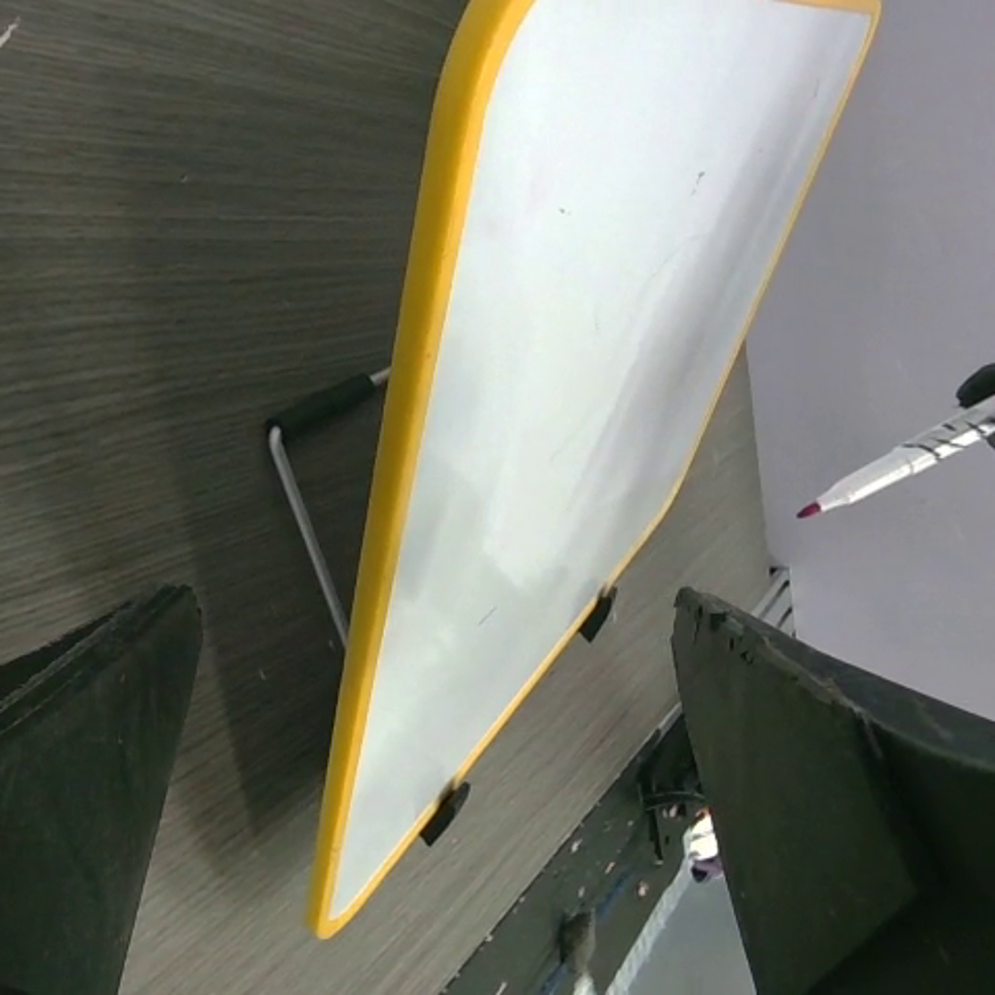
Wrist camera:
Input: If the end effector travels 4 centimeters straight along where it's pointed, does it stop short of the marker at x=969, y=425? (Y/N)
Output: Y
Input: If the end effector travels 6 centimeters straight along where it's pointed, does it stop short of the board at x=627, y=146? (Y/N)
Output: Y
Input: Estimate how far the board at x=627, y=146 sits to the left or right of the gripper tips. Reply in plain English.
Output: The side offset from the fingertips to the board at x=627, y=146 works out to 0.041 meters to the right.
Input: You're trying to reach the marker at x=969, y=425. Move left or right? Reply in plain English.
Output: Horizontally, the marker at x=969, y=425 is offset from the gripper to the right.
